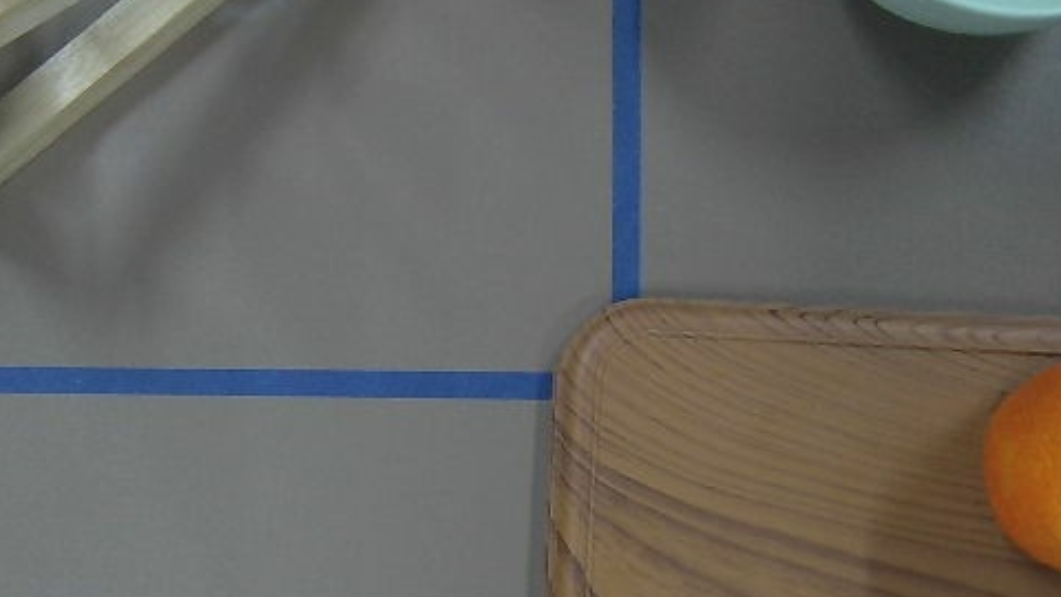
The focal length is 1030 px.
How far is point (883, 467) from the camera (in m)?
0.344
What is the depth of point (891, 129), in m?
0.365
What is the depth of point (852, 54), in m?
0.368
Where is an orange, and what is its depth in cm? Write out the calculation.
Location: (1037, 432)
Opposite edges: (1036, 374), (1036, 558)
Size in pixels = 558 - 374 = 184 px
Real size ~ 5.8 cm
Distance from the camera = focal length * real size / size in pixels = 1030 * 5.8 / 184 = 32.5 cm
